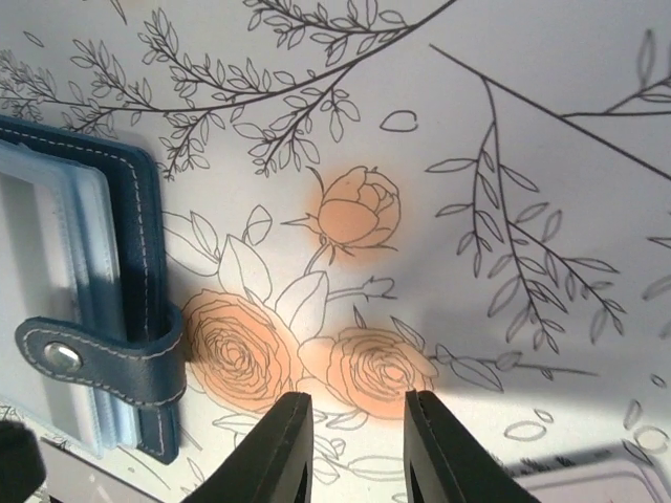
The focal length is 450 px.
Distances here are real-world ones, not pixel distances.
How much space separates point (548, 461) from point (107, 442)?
12.9 cm

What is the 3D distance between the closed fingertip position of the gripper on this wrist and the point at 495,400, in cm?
2.9

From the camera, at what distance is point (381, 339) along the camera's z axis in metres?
0.101

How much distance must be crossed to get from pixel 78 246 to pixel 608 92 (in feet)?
0.381

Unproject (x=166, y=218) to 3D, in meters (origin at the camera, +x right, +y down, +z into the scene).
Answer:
(-0.042, -0.008, 0.113)

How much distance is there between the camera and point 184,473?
0.516 ft

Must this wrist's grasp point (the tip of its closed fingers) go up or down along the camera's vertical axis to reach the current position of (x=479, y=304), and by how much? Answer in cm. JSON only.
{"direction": "up", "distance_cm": 2.4}

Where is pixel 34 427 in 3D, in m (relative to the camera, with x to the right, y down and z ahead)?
(-0.123, 0.072, 0.188)

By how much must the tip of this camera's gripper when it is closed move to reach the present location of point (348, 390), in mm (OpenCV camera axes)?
(-3, 0, 17)

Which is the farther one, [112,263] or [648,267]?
[112,263]

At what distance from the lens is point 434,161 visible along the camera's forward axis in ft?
0.267

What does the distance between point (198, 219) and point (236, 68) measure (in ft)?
0.121

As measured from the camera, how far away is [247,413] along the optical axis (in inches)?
5.14

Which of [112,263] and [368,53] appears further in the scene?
[112,263]

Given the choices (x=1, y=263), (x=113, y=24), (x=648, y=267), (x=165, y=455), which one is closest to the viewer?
(x=648, y=267)

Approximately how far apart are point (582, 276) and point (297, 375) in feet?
0.236

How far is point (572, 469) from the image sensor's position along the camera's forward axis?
0.092m

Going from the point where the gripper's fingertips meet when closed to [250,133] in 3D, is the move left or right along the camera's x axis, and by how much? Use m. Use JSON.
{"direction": "left", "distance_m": 0.024}

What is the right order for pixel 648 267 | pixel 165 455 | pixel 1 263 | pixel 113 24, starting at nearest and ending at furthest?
pixel 648 267 → pixel 113 24 → pixel 1 263 → pixel 165 455

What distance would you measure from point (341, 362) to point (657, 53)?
85 millimetres

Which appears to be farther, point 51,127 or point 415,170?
point 51,127

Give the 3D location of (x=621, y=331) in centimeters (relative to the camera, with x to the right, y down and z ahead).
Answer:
(5.2, 1.5, 7.9)

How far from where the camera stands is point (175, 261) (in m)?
0.118

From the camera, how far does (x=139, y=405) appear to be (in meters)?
0.118

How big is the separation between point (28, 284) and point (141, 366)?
0.139ft

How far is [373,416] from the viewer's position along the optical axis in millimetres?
112

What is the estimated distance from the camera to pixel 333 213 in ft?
0.308
